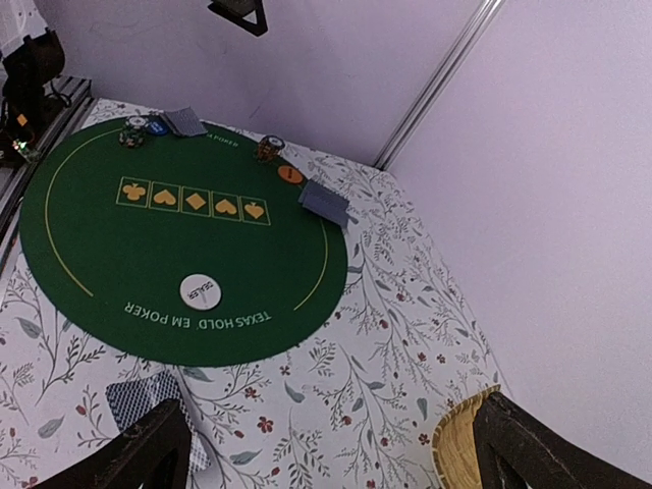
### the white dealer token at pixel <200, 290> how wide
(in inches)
~1.8 in

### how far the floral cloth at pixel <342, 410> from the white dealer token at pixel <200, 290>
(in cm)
~20.7 cm

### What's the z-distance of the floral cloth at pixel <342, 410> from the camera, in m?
~0.354 m

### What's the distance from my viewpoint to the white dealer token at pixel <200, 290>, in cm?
~36.9 cm

